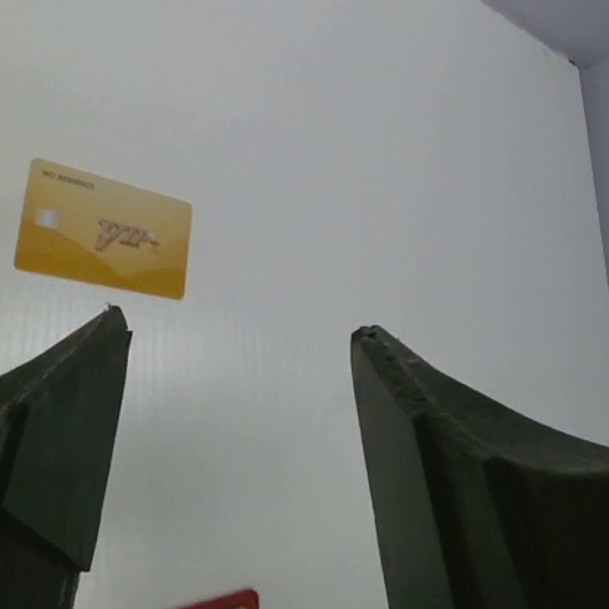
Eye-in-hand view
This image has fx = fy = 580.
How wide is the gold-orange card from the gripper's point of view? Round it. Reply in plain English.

Somewhere near 5 cm.

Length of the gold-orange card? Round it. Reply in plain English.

My estimate is 8 cm.

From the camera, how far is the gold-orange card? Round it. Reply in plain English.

The gold-orange card sits about 27 cm away.

